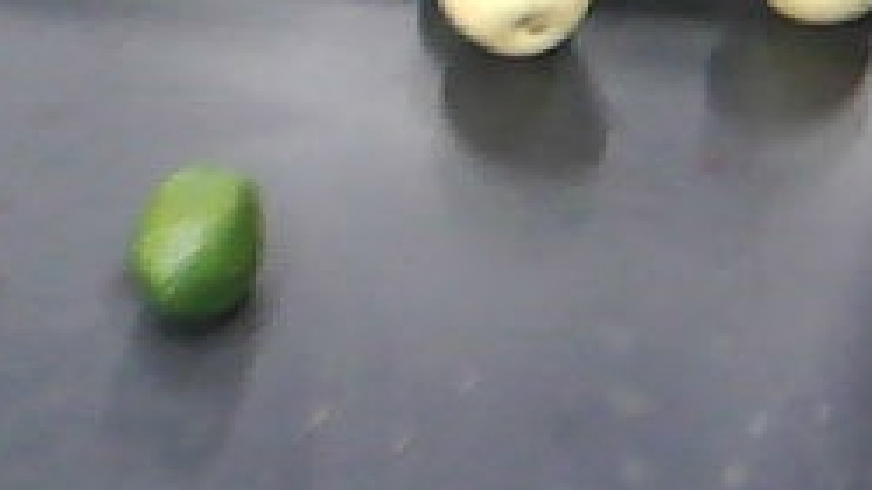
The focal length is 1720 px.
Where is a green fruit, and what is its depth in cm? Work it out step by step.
Position in the image: (194, 257)
Edge pixels: (139, 230), (261, 260)
Size in pixels = √((261 - 139)² + (260 - 230)²) = 126 px
Physical size ≈ 4.8 cm
Depth = focal length · physical size / size in pixels = 1720 · 4.8 / 126 = 65.5 cm
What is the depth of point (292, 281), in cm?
72.5
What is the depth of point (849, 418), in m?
0.68
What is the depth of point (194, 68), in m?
0.87
